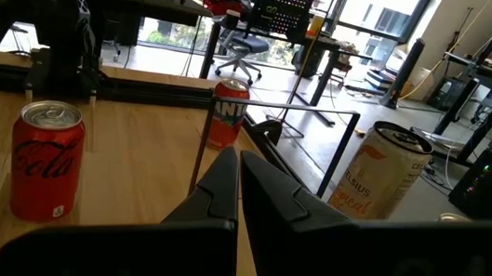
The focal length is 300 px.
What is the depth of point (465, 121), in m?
4.181
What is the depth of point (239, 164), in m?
0.090
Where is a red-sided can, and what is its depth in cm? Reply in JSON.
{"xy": [48, 128], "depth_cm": 28.1}
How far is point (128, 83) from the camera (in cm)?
67.1
